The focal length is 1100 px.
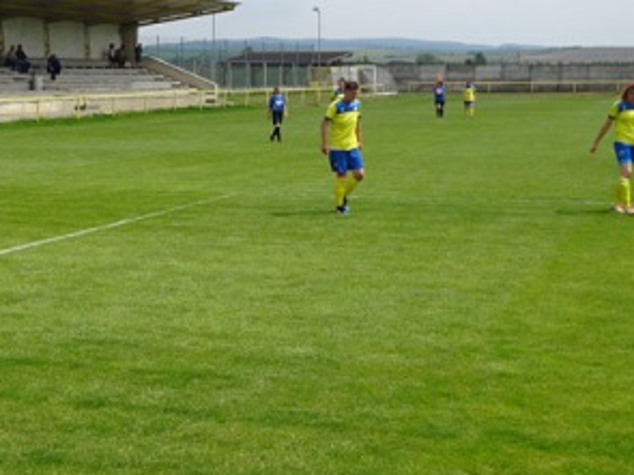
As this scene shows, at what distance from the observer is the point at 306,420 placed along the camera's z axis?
6.76 m

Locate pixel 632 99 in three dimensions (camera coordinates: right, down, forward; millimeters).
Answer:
(4800, -2095, 16829)

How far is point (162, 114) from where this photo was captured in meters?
49.1

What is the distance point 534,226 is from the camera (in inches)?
591

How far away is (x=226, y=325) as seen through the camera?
30.2 ft

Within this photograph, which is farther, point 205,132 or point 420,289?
point 205,132

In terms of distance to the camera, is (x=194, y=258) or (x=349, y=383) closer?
(x=349, y=383)

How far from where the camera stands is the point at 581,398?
720 centimetres

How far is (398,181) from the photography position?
2092 centimetres

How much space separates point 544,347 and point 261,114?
137 feet

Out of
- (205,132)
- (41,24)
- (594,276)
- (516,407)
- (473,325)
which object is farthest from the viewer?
(41,24)

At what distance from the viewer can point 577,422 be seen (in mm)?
6733

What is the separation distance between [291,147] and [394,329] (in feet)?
69.9

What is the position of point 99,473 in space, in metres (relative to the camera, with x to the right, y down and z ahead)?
(-1.14, 1.24, 5.87)

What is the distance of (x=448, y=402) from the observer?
711 cm

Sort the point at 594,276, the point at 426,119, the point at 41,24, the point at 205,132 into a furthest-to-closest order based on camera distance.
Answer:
the point at 41,24 → the point at 426,119 → the point at 205,132 → the point at 594,276

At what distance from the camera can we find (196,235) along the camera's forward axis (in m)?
14.3

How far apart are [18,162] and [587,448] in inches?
828

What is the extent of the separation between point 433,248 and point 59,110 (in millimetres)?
35570

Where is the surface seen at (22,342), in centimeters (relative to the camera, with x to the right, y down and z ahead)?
(-229, 82, 858)

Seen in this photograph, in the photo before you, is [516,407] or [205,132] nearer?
[516,407]

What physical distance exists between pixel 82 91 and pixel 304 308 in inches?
1768

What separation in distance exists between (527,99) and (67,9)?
2912 cm
